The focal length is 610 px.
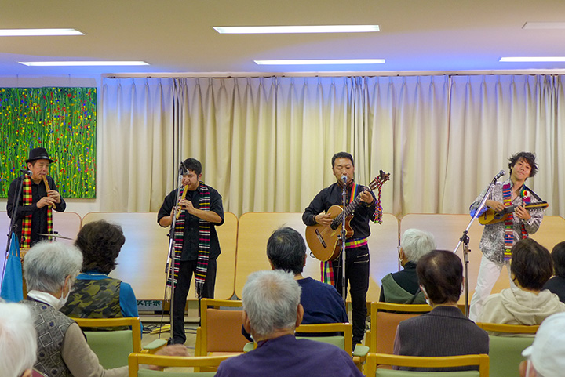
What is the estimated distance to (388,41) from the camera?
5.95 metres

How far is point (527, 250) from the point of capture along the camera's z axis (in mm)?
3035

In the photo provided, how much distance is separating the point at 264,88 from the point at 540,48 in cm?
326

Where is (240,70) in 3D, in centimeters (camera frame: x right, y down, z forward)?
(-52, -148, 756)

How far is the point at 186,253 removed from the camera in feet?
17.5

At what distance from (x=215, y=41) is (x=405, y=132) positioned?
276cm

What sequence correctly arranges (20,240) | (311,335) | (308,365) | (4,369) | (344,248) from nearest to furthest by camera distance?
(4,369) < (308,365) < (311,335) < (344,248) < (20,240)

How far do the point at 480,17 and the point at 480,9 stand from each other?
0.27 meters

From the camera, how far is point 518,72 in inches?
287

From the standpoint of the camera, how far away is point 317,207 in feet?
18.2

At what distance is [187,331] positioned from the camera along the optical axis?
21.4 ft

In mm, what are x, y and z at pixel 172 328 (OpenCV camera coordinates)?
(-904, 1145, 4969)

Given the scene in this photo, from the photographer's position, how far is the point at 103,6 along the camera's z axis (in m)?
4.82

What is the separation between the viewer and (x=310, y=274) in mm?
6984

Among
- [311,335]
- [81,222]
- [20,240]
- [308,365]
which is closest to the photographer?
[308,365]

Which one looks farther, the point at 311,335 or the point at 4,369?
the point at 311,335

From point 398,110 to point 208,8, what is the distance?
341 cm

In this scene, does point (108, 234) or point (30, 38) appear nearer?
point (108, 234)

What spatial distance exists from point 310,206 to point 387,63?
7.66 ft

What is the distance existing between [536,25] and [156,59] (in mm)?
4050

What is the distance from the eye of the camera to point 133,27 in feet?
18.0

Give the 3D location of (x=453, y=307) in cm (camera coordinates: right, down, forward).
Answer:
(73, 51, 258)

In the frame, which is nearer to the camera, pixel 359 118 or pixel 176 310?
pixel 176 310
